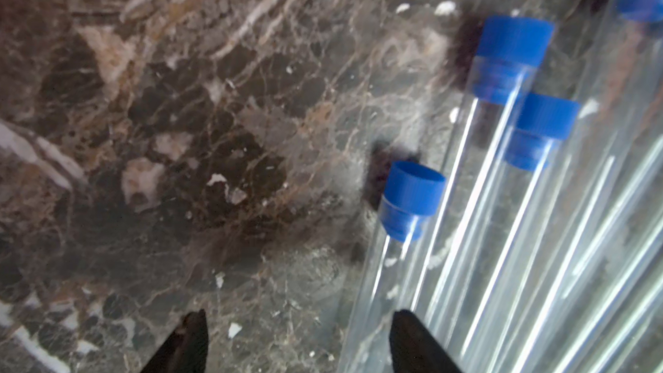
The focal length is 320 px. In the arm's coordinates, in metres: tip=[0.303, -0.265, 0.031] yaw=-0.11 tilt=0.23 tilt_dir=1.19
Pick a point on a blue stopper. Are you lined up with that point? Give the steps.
Blue stopper: at (415, 186)
Where the gripper would land: (292, 287)
Gap right in the picture ≈ 0.034 m
Gap up in the picture ≈ 0.040 m
Picture right, in the arm's axes = (cos(yaw), sin(yaw)) = (cos(-0.11), sin(-0.11)) = (0.994, -0.110)
Picture up, in the arm's axes = (-sin(yaw), cos(yaw)) = (0.110, 0.994)
Move = gap right × picture right + gap up × picture up = 0.034 × (0.994, -0.110) + 0.040 × (0.110, 0.994) = (0.038, 0.036) m
Target = tip + move = (0.303, -0.265) + (0.038, 0.036) = (0.341, -0.229) m
Distance to move = √(0.038² + 0.036²) = 0.052 m
Lined up (within 0.02 m)? 0.052 ≥ 0.02, so no
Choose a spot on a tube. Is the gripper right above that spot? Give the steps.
Tube: at (601, 277)
Where the gripper would land: (292, 287)
Gap right in the picture ≈ 0.112 m
Gap up in the picture ≈ -0.001 m
Picture right, in the arm's axes = (cos(yaw), sin(yaw)) = (cos(-0.11), sin(-0.11)) = (0.994, -0.110)
Picture up, in the arm's axes = (-sin(yaw), cos(yaw)) = (0.110, 0.994)
Move = gap right × picture right + gap up × picture up = 0.112 × (0.994, -0.110) + (-0.001) × (0.110, 0.994) = (0.111, -0.013) m
Target = tip + move = (0.303, -0.265) + (0.111, -0.013) = (0.414, -0.278) m
Distance to move = √(0.111² + (-0.013)²) = 0.112 m
Lined up (within 0.02 m)? 0.112 ≥ 0.02, so no
